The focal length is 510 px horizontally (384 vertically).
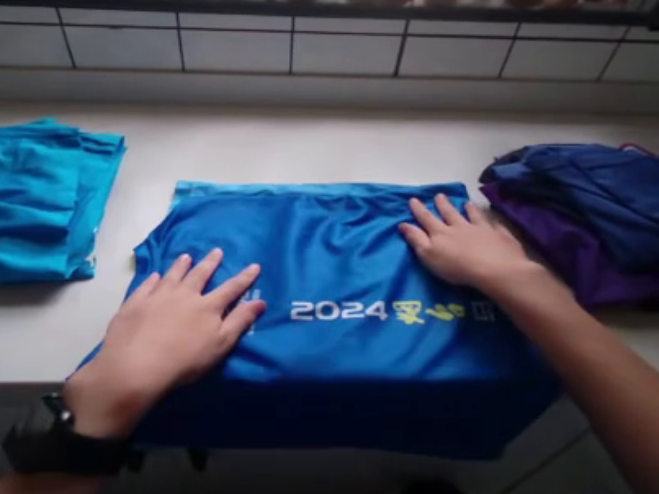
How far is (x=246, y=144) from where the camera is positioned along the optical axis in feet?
2.253

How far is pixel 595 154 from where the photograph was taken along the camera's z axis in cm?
50.4

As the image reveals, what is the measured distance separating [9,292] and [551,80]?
0.755m

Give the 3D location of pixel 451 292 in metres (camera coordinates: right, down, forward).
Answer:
(0.099, 0.047, 0.444)

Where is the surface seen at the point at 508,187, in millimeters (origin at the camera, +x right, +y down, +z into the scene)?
(178, -81, 518)

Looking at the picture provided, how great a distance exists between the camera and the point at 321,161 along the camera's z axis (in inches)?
26.66

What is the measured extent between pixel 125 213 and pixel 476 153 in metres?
0.468

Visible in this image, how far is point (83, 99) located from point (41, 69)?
7.4cm

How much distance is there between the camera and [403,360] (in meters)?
0.390

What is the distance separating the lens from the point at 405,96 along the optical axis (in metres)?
0.730

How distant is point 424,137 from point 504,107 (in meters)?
0.156

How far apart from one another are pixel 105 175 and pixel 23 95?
35.9 cm

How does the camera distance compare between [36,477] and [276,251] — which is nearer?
[36,477]

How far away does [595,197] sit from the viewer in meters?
0.462

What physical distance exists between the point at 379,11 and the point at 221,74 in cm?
23.7

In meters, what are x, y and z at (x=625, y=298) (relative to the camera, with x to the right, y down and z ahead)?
(0.241, 0.052, 0.449)

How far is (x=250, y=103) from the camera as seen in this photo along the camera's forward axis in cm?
73.1

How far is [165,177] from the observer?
0.615 metres

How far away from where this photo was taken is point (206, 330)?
35.7cm
